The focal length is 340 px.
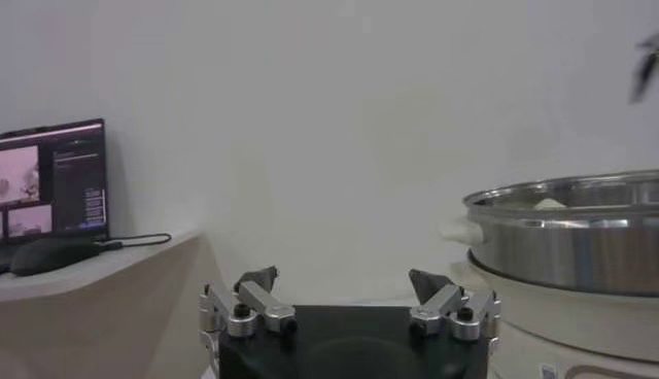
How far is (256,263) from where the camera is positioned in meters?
0.715

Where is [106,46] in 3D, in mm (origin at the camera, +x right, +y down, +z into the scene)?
(-489, -313, 730)

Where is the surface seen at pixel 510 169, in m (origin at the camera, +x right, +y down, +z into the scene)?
(0.353, -0.042, 0.665)

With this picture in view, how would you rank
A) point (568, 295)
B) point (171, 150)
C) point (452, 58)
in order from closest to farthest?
1. point (568, 295)
2. point (452, 58)
3. point (171, 150)

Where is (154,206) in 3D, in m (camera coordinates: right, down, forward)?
(-0.381, 0.034, 0.729)

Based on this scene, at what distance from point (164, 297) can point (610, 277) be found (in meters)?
0.766

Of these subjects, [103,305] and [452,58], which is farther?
[103,305]

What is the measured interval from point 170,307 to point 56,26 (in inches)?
26.26

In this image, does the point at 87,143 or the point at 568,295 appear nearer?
the point at 568,295

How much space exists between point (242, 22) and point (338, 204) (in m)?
0.428

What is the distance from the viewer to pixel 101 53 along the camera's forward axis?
732 mm

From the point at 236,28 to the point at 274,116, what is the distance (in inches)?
7.98

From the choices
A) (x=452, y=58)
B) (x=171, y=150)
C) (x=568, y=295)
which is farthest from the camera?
(x=171, y=150)

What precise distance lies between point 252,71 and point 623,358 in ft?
2.307

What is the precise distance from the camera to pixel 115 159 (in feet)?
2.410

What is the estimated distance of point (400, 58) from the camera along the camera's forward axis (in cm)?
67.7

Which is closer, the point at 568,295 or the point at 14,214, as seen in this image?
the point at 568,295

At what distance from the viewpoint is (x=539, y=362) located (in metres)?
0.326

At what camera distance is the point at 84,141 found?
720 mm

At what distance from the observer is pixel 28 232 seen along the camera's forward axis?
711 millimetres

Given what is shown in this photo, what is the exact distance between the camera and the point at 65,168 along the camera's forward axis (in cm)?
71.8

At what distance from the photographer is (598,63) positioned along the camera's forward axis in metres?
0.643

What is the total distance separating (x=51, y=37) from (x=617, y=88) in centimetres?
117.7
